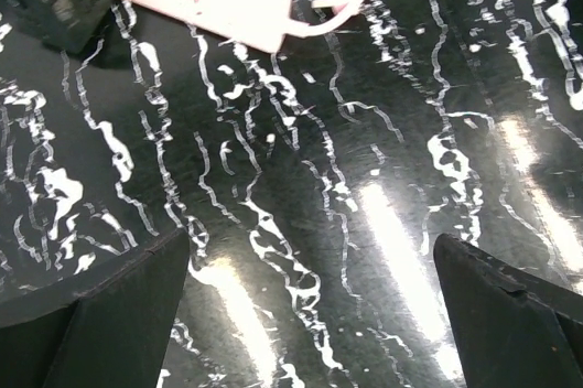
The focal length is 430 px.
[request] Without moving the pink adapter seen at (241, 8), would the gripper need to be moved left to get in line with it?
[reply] Yes
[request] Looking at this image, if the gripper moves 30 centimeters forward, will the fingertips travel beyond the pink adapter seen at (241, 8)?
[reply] Yes
